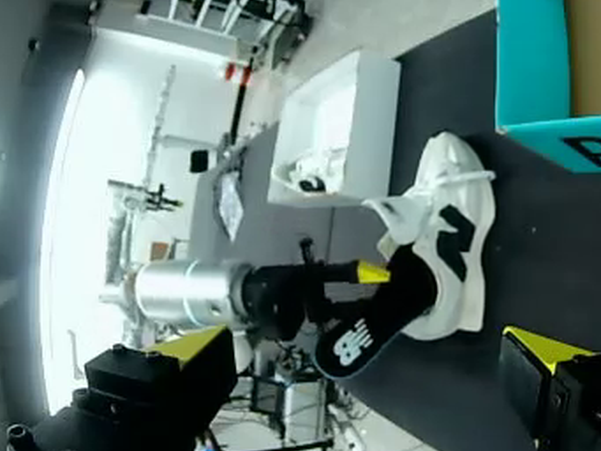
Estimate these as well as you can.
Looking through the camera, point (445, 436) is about 0.47 meters away.
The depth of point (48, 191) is 3.96 meters.
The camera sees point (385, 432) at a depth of 1.70 meters.
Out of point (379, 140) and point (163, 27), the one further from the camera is point (163, 27).
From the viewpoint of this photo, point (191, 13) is 4.54 meters away.
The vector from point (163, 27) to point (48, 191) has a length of 2.69 meters.
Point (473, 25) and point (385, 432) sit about 1.86 meters from each other.
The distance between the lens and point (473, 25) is 0.50 meters.
